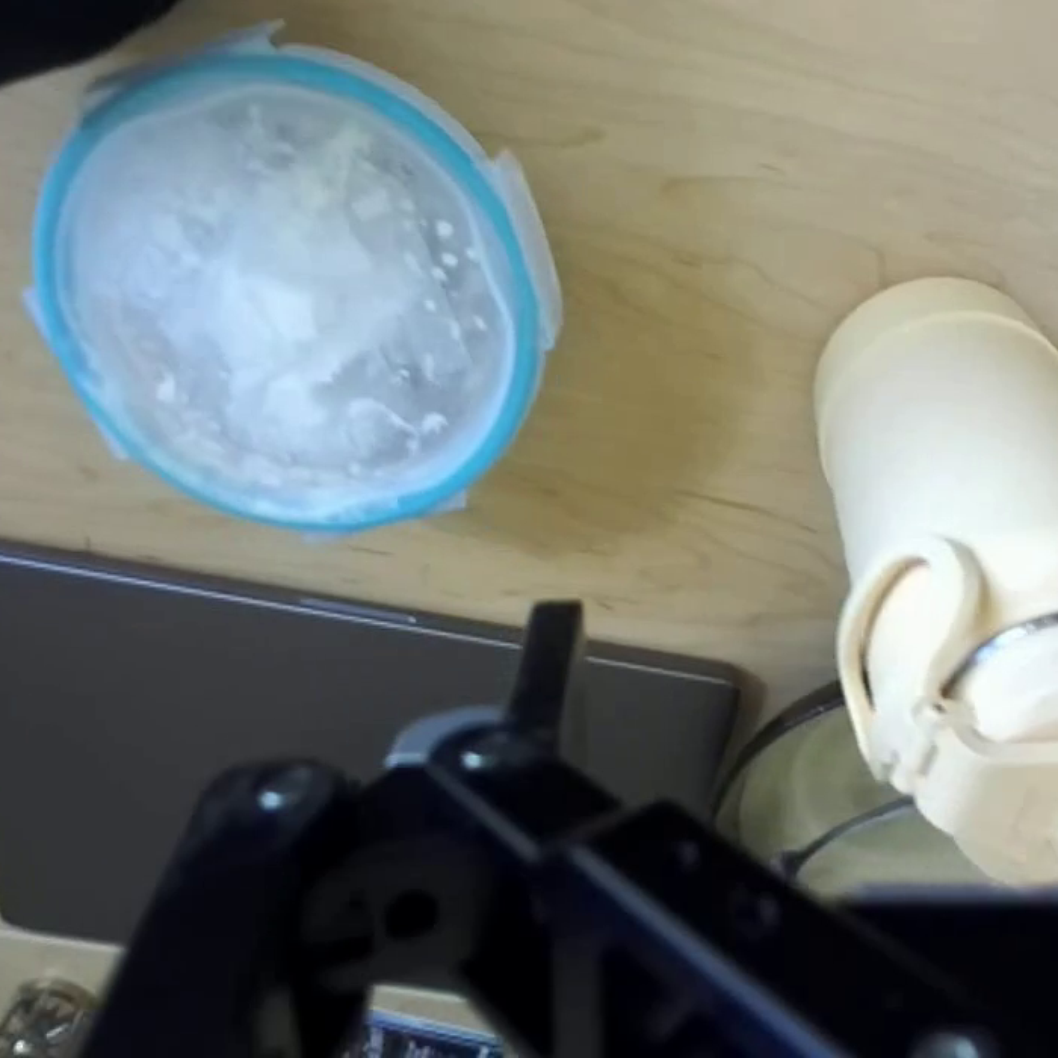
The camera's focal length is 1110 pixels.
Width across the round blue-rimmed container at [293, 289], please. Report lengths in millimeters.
It's about 161 mm across.
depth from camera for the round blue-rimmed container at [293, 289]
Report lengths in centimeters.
The camera is 36.0 cm from the round blue-rimmed container at [293, 289].
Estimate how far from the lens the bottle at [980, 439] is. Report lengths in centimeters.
Its depth is about 31.1 cm.
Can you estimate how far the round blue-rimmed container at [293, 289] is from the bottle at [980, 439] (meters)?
I get 0.221 m.
